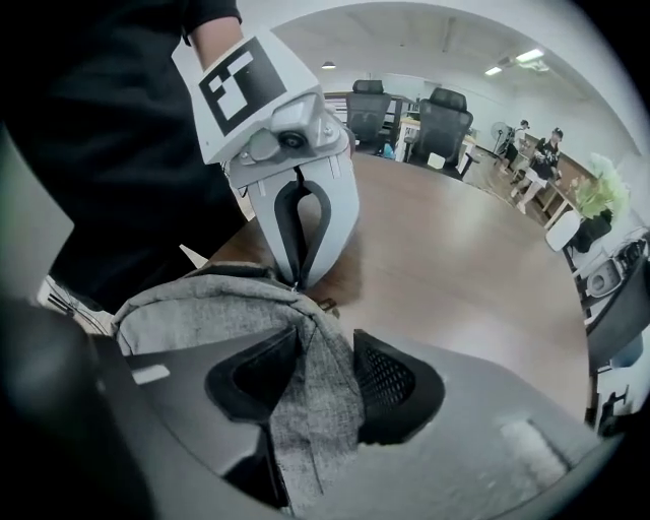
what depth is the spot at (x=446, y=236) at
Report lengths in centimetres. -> About 21.0 centimetres
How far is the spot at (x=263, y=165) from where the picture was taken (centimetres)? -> About 10.4 centimetres
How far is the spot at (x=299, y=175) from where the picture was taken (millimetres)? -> About 110 millimetres
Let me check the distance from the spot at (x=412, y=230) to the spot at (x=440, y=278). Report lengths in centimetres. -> About 8.8 centimetres
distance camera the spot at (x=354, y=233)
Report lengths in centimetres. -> About 22.4 centimetres
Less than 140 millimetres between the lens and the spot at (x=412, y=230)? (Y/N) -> N
